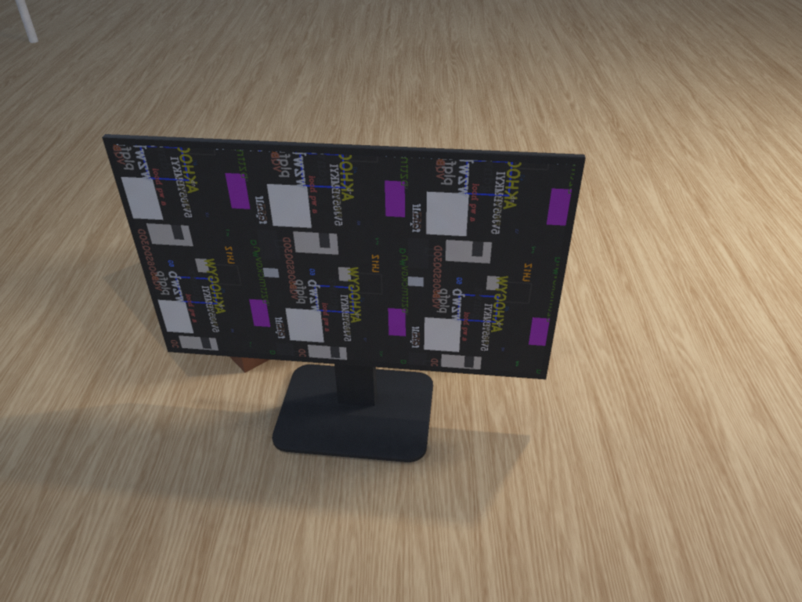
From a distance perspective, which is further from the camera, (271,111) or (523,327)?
(271,111)

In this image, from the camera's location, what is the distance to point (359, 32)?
94.24 inches

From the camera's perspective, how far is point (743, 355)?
1.083m

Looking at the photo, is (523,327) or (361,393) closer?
(523,327)

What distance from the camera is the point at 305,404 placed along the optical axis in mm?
996

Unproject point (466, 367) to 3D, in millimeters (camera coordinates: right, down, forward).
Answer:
(88, 89, 908)

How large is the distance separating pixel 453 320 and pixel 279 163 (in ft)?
0.955

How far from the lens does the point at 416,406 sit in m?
0.990

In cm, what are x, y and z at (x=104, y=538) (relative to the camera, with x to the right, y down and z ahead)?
(-36.8, 29.5, 83.6)

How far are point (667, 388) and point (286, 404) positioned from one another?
57.8 cm

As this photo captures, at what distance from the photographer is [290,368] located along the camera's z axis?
42.06 inches

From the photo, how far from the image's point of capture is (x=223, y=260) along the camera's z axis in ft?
2.757

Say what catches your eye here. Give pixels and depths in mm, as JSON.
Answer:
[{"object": "monitor", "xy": [352, 270], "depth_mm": 828}]

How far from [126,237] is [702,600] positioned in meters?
1.181

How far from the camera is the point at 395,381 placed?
3.382 ft

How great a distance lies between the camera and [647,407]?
99.9 cm

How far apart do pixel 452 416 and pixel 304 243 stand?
354mm

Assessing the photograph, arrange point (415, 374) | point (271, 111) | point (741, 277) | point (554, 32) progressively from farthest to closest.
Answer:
1. point (554, 32)
2. point (271, 111)
3. point (741, 277)
4. point (415, 374)
